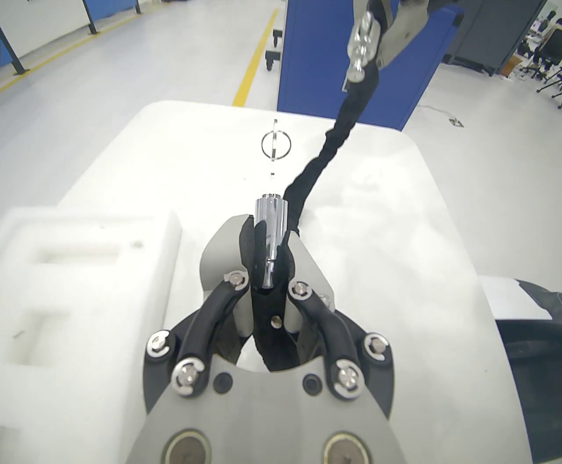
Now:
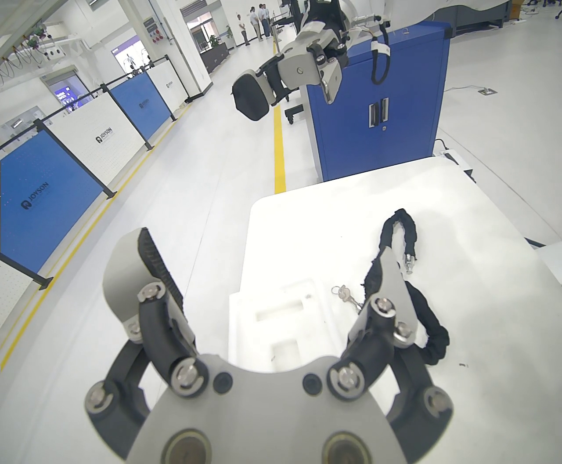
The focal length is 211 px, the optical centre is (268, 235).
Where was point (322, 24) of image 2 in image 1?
out of view
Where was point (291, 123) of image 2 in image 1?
[269, 69]
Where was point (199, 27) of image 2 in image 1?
out of view
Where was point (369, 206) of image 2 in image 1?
[300, 155]
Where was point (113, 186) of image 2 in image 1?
[28, 62]
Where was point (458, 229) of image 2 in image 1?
[394, 217]
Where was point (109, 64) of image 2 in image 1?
out of view
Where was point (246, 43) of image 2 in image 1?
out of view
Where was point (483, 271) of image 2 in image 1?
[407, 279]
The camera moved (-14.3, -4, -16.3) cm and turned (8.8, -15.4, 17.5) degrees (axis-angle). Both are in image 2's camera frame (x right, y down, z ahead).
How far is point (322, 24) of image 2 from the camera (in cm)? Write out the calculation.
Same point in image 1: out of view, so can't triangulate
Depth ≈ 24.0 cm
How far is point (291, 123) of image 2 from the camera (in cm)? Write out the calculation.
Same point in image 1: (269, 69)
Lens distortion: too large to triangulate
Depth ≈ 246.7 cm
